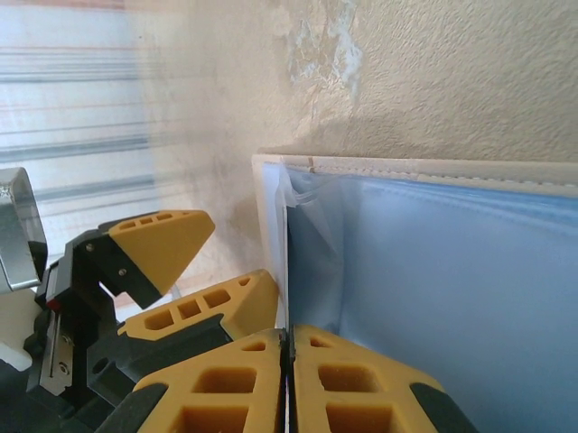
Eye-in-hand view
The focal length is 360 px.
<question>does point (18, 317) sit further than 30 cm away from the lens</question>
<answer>No.</answer>
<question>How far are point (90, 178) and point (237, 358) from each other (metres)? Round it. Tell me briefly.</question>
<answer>The segment joining point (90, 178) and point (237, 358) has a length of 0.64 m.</answer>
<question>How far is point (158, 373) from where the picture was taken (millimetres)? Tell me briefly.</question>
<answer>The z-distance from the camera to point (158, 373) is 67 mm.</answer>
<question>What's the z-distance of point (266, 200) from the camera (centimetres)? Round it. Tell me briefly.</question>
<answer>Along the camera's viewing axis, point (266, 200) is 16 cm out.</answer>
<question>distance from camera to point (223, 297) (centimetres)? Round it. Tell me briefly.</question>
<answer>The z-distance from the camera to point (223, 297) is 15 cm.</answer>
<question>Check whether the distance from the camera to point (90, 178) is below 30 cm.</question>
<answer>No.</answer>
